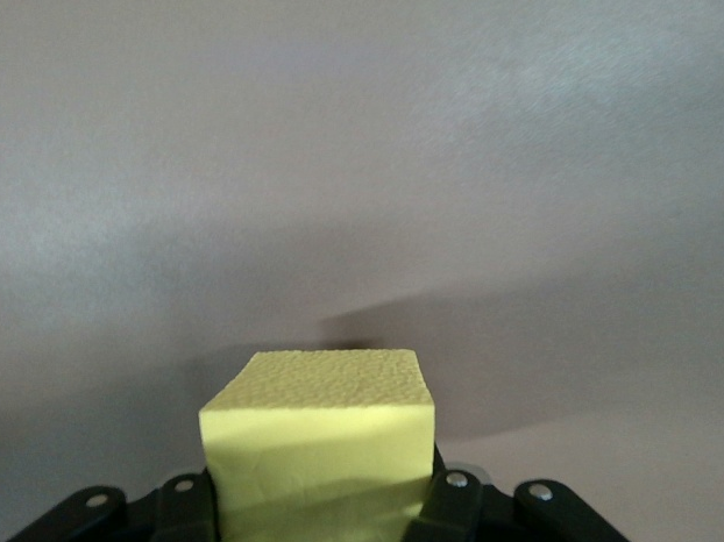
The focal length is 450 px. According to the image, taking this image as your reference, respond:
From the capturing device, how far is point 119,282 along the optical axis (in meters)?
0.20

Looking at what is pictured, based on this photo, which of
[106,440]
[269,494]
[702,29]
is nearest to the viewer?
[269,494]

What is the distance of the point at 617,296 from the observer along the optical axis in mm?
196

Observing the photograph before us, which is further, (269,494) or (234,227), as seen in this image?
(234,227)

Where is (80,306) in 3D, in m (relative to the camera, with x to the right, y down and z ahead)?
(-0.131, 0.016, 0.208)

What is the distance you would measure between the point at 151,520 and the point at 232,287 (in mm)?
111

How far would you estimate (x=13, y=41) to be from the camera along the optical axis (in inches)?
7.29

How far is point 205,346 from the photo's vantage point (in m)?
0.21

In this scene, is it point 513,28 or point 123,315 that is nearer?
point 513,28

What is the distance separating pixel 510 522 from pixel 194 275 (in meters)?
0.16

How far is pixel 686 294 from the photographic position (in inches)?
7.65

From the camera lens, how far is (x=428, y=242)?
0.639 feet

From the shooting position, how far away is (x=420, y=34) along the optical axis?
17.9 centimetres

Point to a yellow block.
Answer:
[319,437]

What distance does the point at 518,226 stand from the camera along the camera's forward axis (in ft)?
0.63

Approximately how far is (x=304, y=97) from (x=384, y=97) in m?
0.03

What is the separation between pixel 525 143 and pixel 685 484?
179 millimetres

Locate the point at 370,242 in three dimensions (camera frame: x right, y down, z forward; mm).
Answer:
(4, -12, 196)
